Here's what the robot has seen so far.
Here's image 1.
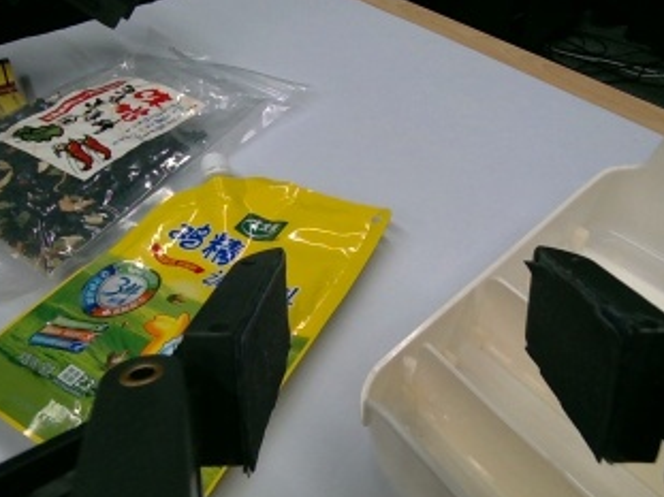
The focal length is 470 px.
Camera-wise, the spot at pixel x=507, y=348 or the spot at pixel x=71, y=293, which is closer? The spot at pixel x=507, y=348.
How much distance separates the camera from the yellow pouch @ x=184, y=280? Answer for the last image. 10.9 inches.
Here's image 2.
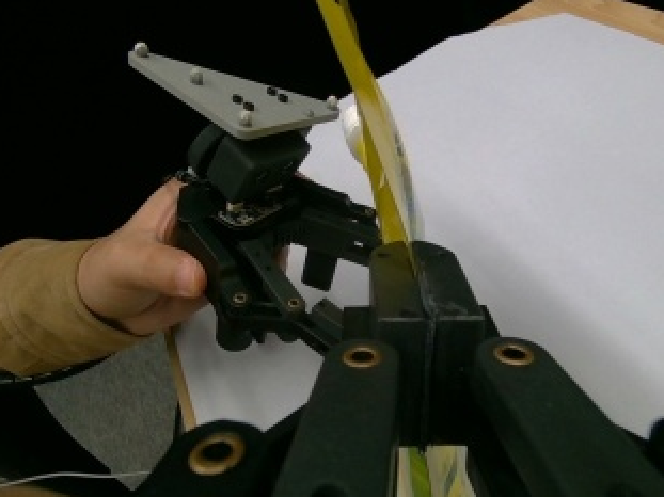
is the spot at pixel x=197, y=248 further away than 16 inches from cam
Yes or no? No.
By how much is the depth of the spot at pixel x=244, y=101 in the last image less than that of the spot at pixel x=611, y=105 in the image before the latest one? 7.5 inches.
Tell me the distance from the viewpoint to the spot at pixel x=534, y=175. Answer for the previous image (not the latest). 13.2 inches.
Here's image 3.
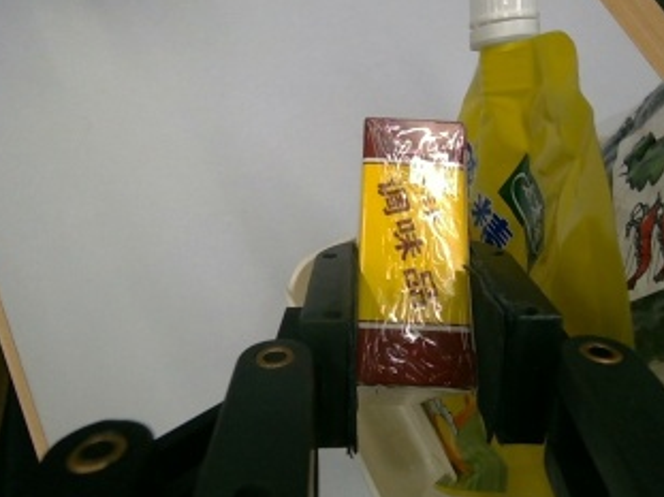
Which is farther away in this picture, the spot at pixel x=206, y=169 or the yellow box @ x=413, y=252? The spot at pixel x=206, y=169.
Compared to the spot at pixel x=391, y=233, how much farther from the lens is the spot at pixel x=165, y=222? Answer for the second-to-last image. 4.4 inches.
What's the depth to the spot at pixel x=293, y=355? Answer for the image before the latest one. 12.8 inches.
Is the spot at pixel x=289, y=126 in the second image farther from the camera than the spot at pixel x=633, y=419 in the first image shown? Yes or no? Yes.
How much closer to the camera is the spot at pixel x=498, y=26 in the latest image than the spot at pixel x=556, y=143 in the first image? 9.0 inches.
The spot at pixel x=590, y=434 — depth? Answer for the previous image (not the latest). 2.1 inches.
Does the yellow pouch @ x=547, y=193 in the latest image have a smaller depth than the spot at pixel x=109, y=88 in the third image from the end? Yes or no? Yes.
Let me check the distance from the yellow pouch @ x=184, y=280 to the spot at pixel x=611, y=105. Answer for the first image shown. 15.6 inches.
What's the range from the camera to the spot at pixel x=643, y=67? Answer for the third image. 14.4 inches.
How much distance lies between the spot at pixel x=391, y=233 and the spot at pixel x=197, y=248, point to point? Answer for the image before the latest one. 4.8 inches.
